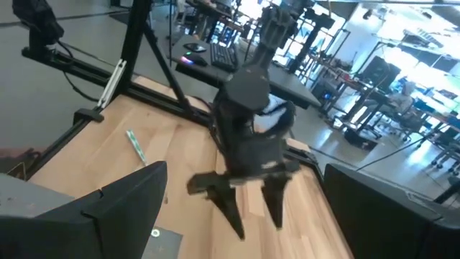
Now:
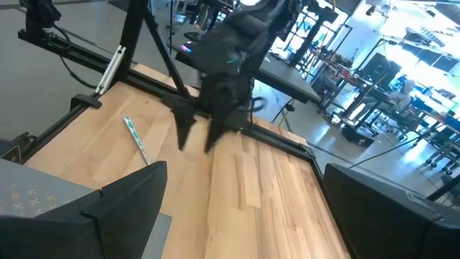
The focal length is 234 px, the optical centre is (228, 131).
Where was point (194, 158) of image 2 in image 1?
[196, 168]
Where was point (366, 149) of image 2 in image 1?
[370, 152]
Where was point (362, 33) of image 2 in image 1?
[360, 36]
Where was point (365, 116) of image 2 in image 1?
[367, 119]
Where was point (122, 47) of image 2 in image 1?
[123, 60]
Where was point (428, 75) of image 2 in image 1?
[428, 76]
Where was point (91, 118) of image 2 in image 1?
[94, 132]
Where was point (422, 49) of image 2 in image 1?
[421, 50]
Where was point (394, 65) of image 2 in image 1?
[394, 67]
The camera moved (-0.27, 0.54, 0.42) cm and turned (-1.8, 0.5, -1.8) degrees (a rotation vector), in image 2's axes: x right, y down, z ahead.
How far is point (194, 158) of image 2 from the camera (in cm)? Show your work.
Same point in image 1: (196, 168)
Lens distortion: small
Corrected for the turn = (196, 168) rotated by (1.8, -0.5, 1.8) degrees = (193, 159)
Shift in x = 193 - 194 = -1 px, too small to triangulate
Depth ≈ 59.7 cm
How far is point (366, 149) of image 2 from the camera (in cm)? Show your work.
Same point in image 1: (370, 152)
Lens distortion: small
Corrected for the turn = (370, 152) rotated by (1.8, -0.5, 1.8) degrees = (366, 149)
Shift in x = 366 - 366 = 0 px, too small to triangulate
Depth ≈ 432.7 cm
